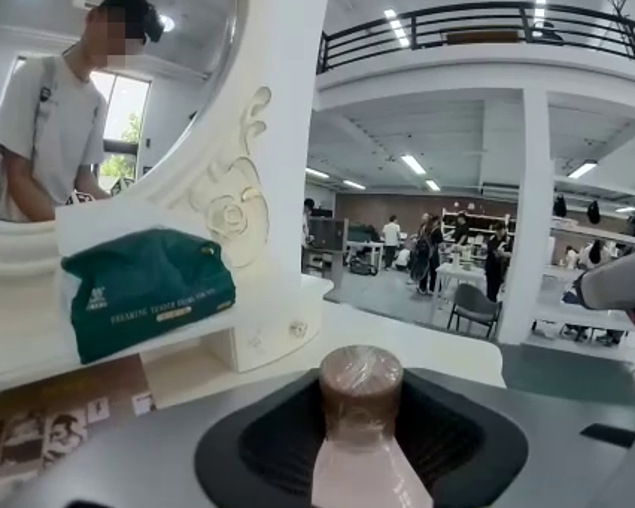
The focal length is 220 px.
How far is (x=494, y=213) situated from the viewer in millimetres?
3490

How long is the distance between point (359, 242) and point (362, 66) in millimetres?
3338

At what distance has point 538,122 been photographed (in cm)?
117.1

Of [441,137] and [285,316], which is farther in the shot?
[441,137]

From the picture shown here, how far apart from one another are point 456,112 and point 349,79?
1.409 meters

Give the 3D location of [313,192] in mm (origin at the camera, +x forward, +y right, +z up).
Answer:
(4626, -92, 1273)

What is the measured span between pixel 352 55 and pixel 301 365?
11.222 feet

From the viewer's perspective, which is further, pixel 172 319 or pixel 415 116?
pixel 415 116

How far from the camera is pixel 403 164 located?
153.54 inches

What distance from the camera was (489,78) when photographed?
1.352 m

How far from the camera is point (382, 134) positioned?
135.65 inches

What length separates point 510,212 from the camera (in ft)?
10.831

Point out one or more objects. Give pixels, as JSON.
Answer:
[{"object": "small container", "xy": [365, 478]}]

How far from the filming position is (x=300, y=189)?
506mm

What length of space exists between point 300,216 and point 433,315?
8.631 ft

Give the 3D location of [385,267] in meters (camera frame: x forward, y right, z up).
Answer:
(4.620, 1.438, -0.286)

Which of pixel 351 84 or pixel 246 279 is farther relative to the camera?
pixel 351 84

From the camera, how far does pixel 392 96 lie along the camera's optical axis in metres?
1.947
